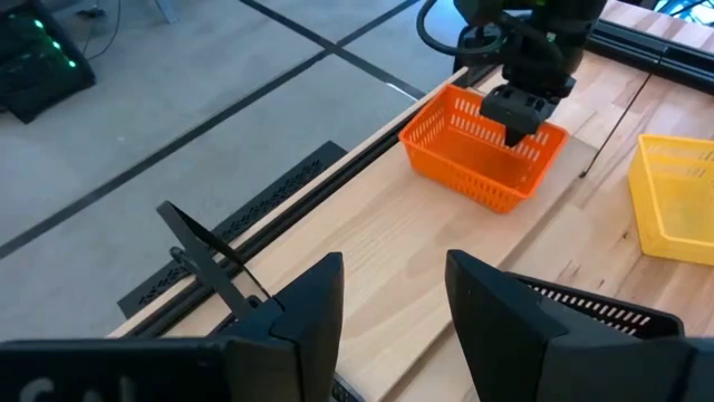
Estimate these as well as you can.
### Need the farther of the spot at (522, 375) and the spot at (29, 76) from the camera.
The spot at (29, 76)

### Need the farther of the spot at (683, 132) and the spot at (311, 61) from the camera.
The spot at (311, 61)

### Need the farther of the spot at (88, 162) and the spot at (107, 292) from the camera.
The spot at (88, 162)

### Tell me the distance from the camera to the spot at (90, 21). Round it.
2.6 metres

